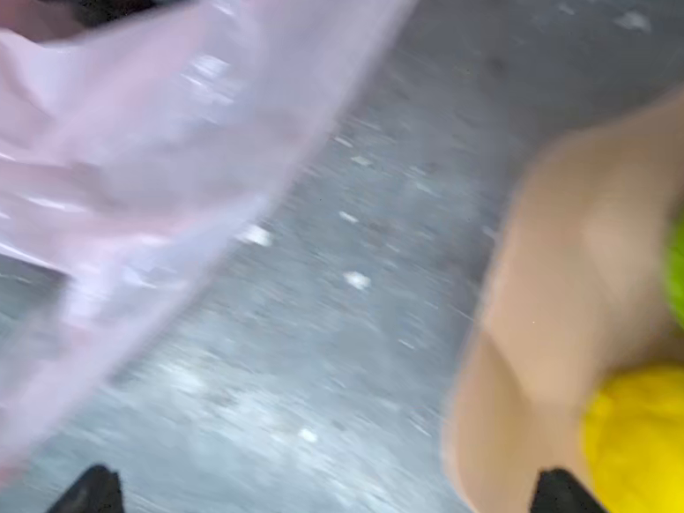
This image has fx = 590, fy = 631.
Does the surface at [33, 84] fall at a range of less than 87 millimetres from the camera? no
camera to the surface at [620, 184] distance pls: 242 millimetres
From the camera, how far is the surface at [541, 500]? 97 millimetres
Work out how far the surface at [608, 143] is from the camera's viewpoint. 219 millimetres
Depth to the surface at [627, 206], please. 252 millimetres
